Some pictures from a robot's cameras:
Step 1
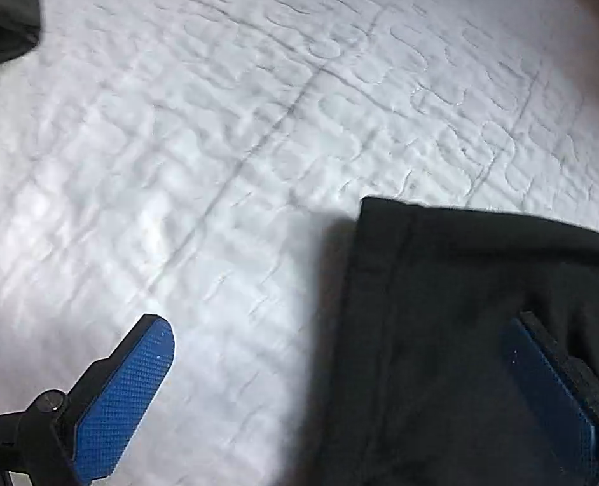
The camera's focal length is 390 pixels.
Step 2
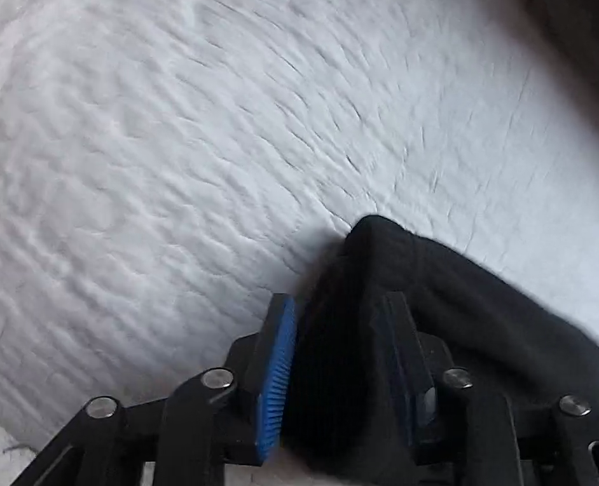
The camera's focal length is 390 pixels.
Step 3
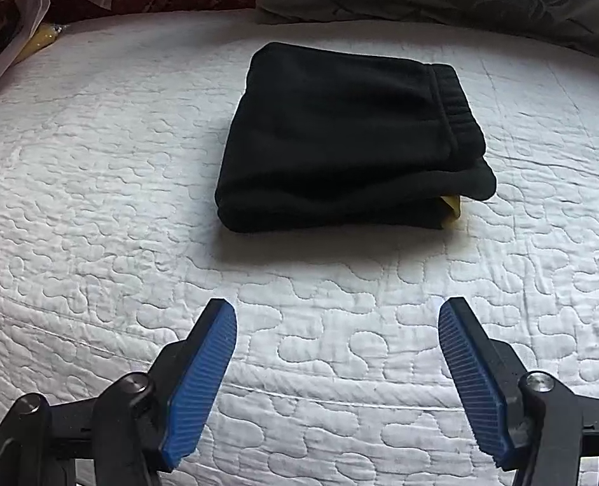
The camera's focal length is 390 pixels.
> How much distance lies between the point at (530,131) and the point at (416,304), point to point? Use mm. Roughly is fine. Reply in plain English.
205 mm
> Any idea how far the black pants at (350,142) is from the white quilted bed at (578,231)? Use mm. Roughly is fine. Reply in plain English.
Roughly 186 mm.
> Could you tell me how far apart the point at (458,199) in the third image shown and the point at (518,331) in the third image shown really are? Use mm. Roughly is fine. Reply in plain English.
Estimated: 94 mm.
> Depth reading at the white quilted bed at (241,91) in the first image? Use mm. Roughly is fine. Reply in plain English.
Approximately 178 mm.
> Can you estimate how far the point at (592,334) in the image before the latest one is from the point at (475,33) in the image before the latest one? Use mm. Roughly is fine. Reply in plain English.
My estimate is 287 mm.
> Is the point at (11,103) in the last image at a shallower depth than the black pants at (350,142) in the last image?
nope
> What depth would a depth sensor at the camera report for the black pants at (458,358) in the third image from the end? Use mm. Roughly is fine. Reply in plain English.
Its depth is about 160 mm.
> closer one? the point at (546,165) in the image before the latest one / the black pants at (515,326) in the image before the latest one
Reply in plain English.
That would be the black pants at (515,326) in the image before the latest one.
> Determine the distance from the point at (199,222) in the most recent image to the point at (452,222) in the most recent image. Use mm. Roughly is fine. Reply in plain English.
~176 mm
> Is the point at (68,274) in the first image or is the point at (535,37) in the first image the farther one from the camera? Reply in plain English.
The point at (535,37) in the first image sits farther back.
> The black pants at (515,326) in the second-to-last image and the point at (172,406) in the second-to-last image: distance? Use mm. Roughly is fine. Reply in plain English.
My estimate is 206 mm.
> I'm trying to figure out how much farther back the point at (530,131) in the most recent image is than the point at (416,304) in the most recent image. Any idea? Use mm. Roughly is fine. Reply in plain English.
Roughly 70 mm farther from the camera.
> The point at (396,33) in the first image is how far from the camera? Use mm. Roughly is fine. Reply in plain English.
It's 187 mm away.
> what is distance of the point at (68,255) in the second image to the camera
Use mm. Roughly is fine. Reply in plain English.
I'd say 152 mm.
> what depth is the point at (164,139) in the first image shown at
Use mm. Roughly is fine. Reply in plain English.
The point at (164,139) in the first image shown sits about 174 mm away.
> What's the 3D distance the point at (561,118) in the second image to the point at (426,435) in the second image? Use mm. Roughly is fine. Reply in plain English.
Looks like 355 mm.
